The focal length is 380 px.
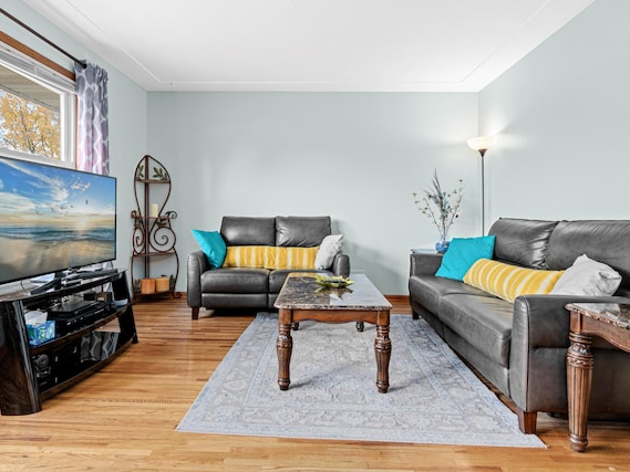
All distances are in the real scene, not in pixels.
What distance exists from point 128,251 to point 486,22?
4.06 metres

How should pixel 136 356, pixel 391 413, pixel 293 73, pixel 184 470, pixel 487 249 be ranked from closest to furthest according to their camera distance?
pixel 184 470 → pixel 391 413 → pixel 136 356 → pixel 487 249 → pixel 293 73

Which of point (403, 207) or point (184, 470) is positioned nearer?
point (184, 470)

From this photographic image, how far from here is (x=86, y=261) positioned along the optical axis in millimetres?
2602

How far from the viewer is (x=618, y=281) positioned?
1.80m

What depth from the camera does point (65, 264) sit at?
94.1 inches

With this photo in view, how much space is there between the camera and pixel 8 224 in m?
1.98

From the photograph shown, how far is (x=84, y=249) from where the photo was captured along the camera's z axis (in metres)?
2.58

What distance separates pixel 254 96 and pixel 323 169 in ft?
4.00

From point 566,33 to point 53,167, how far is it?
3.79m

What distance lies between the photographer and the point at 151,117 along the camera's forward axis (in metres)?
4.59

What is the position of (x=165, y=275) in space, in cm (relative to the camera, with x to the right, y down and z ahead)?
(-180, 48, 453)

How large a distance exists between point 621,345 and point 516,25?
2698 mm

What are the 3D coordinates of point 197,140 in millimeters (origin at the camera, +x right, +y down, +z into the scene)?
(-1432, -1162, 4580)

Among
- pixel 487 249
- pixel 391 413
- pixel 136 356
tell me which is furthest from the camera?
pixel 487 249

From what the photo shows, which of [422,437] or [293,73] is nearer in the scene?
[422,437]

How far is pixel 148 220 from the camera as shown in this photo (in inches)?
178

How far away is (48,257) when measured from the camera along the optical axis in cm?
224

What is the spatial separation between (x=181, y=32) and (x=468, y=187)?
11.3ft

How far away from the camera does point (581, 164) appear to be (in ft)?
9.08

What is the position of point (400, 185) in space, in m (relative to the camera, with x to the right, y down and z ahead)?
(1.03, -0.61, 4.53)

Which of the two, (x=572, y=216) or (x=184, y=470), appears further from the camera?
(x=572, y=216)

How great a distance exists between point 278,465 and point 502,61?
3.91m
